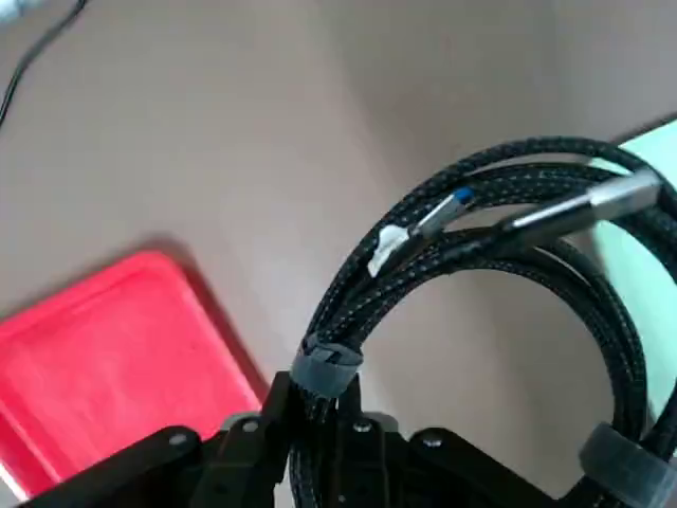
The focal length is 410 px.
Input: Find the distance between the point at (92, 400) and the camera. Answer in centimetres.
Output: 48.7 cm.
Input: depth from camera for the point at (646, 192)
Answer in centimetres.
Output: Estimated at 11.2 cm.
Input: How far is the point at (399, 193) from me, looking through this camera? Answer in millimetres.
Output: About 417 mm.
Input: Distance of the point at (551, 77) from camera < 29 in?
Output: yep
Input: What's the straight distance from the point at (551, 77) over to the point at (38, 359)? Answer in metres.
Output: It comes to 0.629 m.
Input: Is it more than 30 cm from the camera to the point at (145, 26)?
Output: yep
